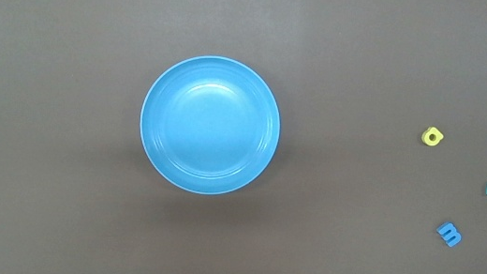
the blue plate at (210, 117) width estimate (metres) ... 0.196
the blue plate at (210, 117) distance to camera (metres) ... 0.530
